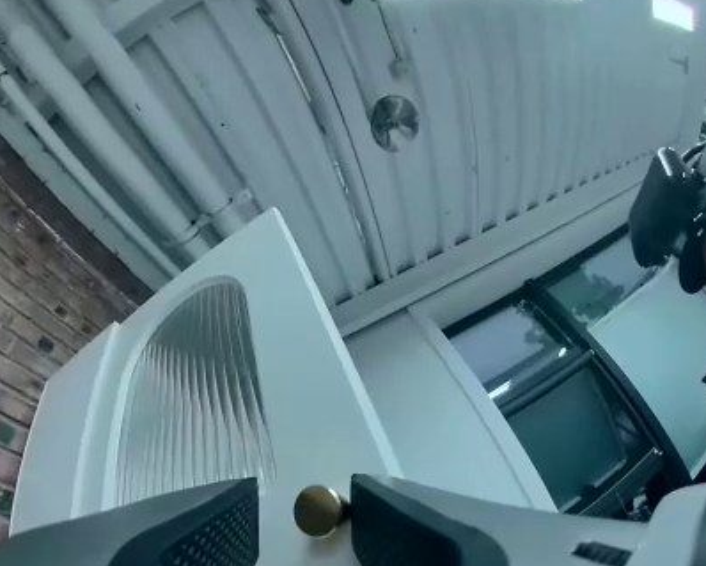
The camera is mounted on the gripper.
Figure out whether the spot at [368, 293] or the gold knob is nearer the camera.
=> gold knob
